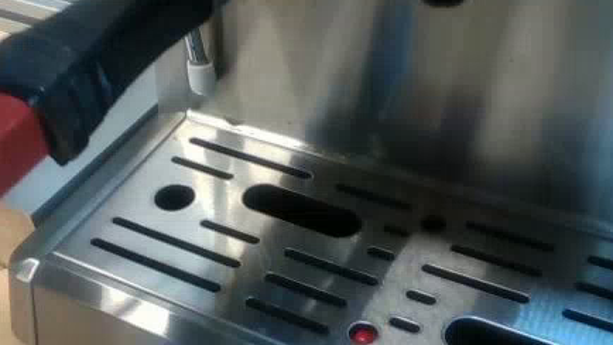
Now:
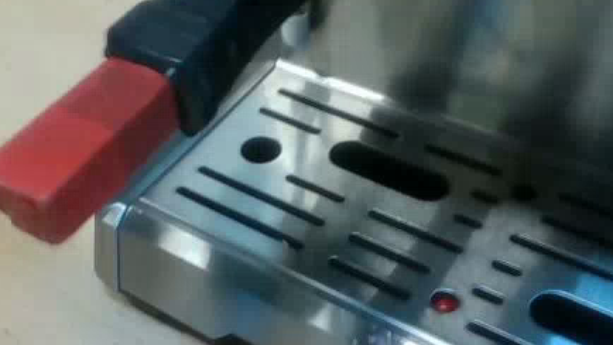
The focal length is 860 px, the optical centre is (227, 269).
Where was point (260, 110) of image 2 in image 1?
[172, 160]
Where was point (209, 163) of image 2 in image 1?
[123, 213]
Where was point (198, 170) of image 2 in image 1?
[112, 221]
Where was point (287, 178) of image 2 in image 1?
[201, 224]
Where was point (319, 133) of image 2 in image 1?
[232, 178]
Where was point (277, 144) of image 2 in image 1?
[190, 191]
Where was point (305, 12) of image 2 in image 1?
[209, 61]
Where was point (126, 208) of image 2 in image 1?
[39, 263]
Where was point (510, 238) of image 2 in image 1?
[422, 268]
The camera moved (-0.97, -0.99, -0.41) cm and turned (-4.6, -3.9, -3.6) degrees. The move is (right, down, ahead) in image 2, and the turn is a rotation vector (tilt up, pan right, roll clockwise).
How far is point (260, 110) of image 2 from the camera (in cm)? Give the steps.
In image 1: (172, 160)
Lens distortion: small
Without the rotation = (172, 160) rotated by (4.6, 3.9, 3.6) degrees = (239, 88)
Shift in y = 88 − 110 = -22 px
Pixels from centre = 88 − 269 = -181 px
Depth = (focal length × move down − pixels from centre × move ahead) / shift = (860 × (-0.99) − (-181) × (-0.41)) / (-22) = (-851.4 − 74.21) / (-22) = -925.61 / (-22) = 42.1 cm
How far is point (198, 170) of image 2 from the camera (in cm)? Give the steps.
In image 1: (112, 221)
Lens distortion: small
Without the rotation = (112, 221) rotated by (4.6, 3.9, 3.6) degrees = (176, 147)
Shift in y = 147 − 170 = -23 px
Pixels from centre = 147 − 269 = -122 px
Depth = (focal length × move down − pixels from centre × move ahead) / shift = (860 × (-0.99) − (-122) × (-0.41)) / (-23) = (-851.4 − 50.02) / (-23) = -901.42 / (-23) = 39.2 cm
